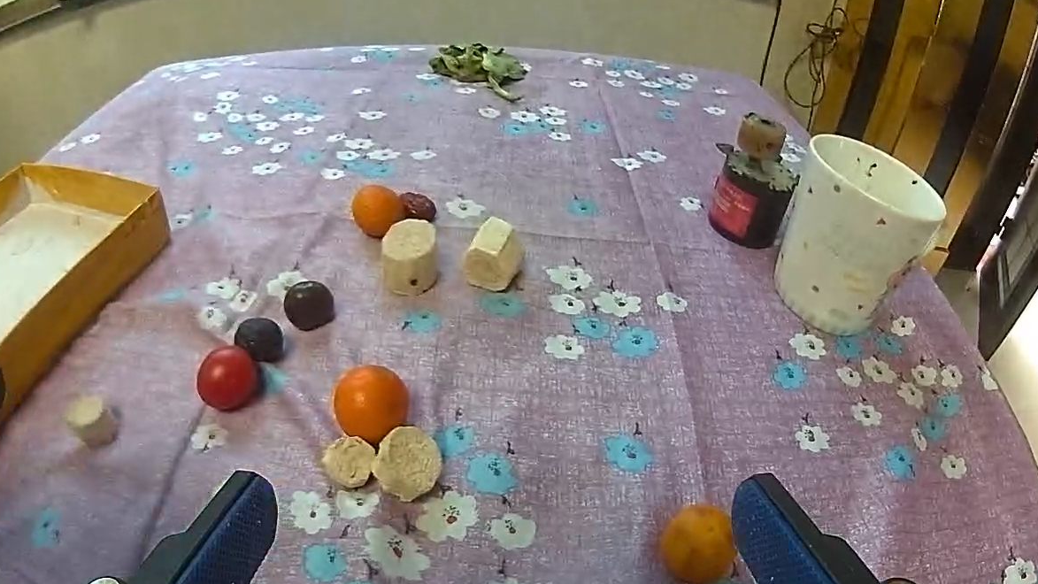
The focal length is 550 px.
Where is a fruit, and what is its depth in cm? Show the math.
Pixel: (370, 396)
Edges: (339, 425), (400, 379)
Size in the image = √((400 - 339)² + (425 - 379)²) = 76 px
True size ≈ 3.4 cm
Depth = focal length × true size / size in the image = 550 × 3.4 / 76 = 24.6 cm
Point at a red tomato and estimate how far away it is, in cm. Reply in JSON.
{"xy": [227, 380], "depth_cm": 23.6}
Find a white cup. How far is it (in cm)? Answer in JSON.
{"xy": [866, 216], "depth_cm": 24.7}
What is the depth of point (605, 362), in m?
0.285
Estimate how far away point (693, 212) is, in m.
0.402
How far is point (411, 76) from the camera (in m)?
0.592
